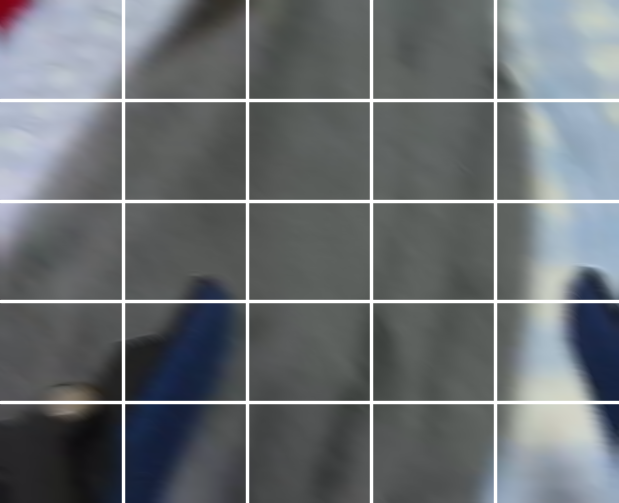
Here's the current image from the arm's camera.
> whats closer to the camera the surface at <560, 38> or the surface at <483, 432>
The surface at <483, 432>.
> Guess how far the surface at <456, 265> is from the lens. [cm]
23.2 centimeters.
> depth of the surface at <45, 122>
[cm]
51.7 centimeters.
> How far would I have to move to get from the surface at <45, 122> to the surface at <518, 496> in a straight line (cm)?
50.3 centimeters.
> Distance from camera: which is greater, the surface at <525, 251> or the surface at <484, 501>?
The surface at <525, 251>.
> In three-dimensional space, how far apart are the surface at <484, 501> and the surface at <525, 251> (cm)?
10.0 centimeters.
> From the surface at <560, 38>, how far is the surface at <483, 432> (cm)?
25.6 centimeters.
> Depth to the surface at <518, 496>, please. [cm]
17.7 centimeters.
